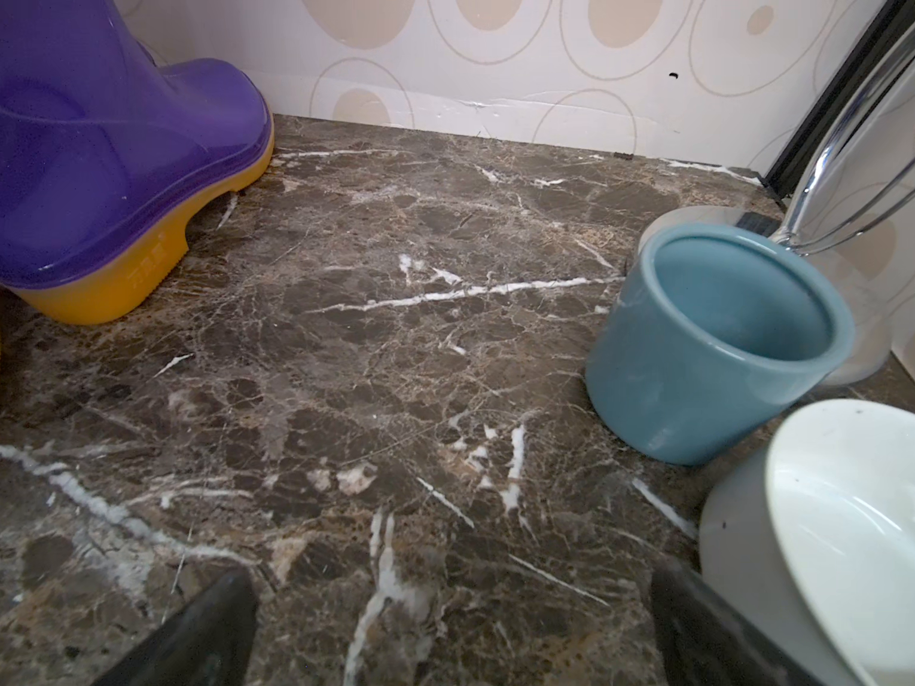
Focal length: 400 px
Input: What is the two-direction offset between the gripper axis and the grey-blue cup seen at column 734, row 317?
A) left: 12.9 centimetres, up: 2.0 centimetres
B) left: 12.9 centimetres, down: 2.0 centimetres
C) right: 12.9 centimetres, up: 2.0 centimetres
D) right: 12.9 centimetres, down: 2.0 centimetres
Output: C
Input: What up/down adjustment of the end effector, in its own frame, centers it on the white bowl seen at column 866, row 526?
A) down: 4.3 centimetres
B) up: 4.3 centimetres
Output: A
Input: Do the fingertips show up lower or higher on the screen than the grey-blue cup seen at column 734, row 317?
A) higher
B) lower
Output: B
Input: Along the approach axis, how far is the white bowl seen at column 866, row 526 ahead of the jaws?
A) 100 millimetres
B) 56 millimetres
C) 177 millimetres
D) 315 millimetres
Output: B
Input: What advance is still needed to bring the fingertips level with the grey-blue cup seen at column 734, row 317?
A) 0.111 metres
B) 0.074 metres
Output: A
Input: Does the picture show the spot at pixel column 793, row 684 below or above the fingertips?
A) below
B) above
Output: A
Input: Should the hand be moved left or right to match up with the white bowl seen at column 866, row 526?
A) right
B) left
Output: A
